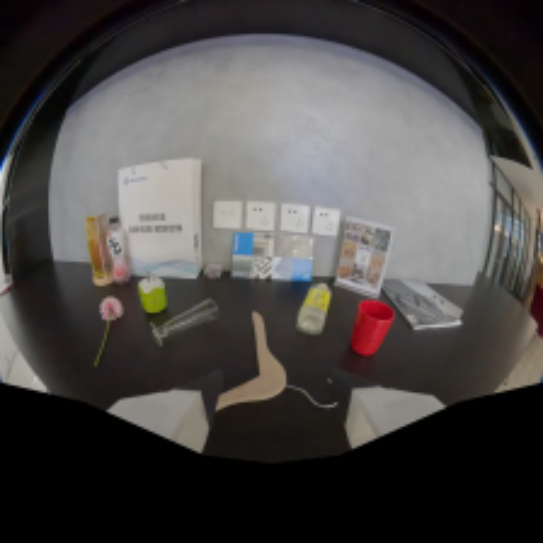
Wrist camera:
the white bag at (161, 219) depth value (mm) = 529
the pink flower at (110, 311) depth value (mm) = 384
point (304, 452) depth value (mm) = 187
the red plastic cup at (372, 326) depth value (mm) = 329
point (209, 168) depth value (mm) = 566
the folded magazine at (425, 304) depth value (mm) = 530
